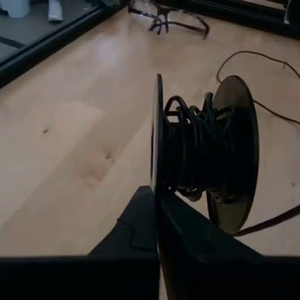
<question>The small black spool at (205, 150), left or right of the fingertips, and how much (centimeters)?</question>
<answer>right by 2.0 centimeters</answer>
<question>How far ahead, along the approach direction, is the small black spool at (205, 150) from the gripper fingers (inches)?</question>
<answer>0.3 inches</answer>
